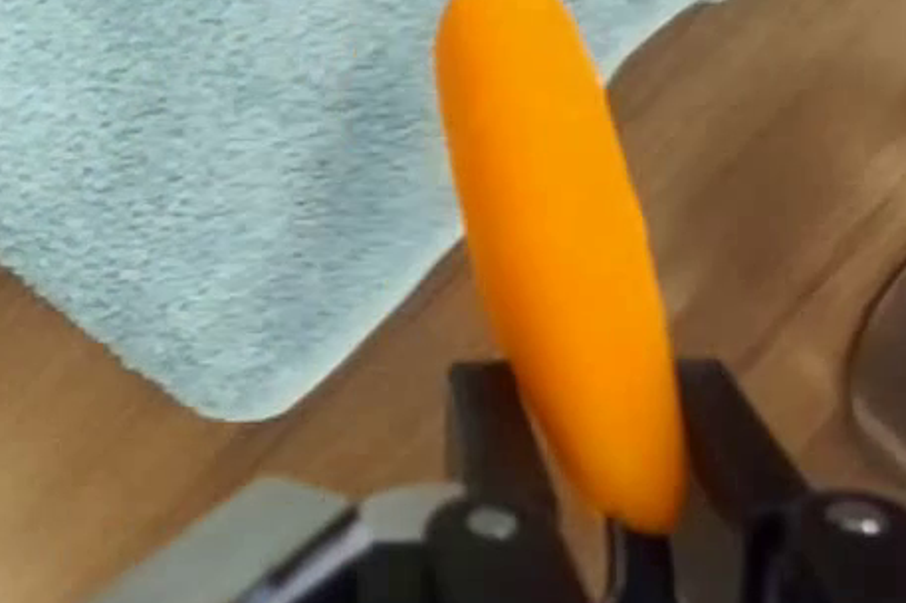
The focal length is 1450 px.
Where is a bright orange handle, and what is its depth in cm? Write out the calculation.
Position in the image: (556, 229)
Edge pixels: (469, 258), (643, 218)
Span in the image = sqrt((643 - 469)^2 + (258 - 218)^2) = 179 px
True span: about 1.9 cm
Distance from the camera = focal length * true span / span in the image = 1450 * 1.9 / 179 = 15.4 cm
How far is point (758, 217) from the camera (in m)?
0.355
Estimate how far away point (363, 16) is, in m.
0.285
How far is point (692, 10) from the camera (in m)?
0.328
